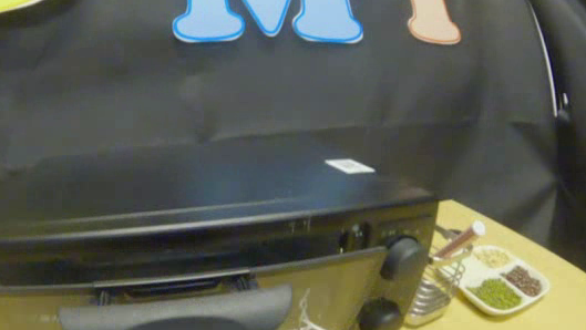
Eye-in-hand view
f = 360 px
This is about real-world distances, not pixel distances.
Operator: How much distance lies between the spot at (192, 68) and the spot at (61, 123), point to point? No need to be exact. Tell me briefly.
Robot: About 24cm, straight-line.
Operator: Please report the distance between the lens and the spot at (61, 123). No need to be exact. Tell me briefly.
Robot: Close to 47cm.
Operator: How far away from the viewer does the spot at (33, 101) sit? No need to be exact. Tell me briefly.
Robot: About 44cm from the camera.
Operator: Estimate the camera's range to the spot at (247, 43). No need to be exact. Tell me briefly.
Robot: Looks like 58cm.
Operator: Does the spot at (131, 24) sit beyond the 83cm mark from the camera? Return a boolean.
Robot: False
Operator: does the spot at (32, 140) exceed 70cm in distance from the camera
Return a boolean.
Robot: False
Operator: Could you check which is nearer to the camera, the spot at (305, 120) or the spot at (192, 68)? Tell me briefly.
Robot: Should be the spot at (192, 68).
